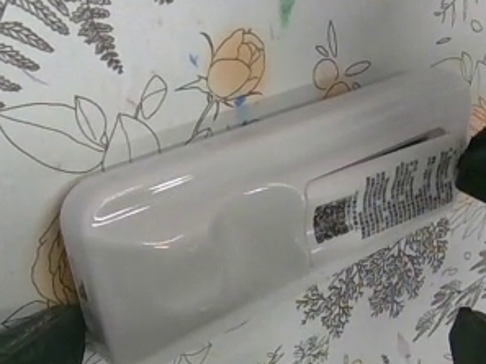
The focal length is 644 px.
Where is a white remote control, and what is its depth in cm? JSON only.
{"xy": [254, 199], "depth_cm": 14.9}
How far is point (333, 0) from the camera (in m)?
0.175
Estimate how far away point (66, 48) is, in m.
0.131
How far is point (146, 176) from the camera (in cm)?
13.6
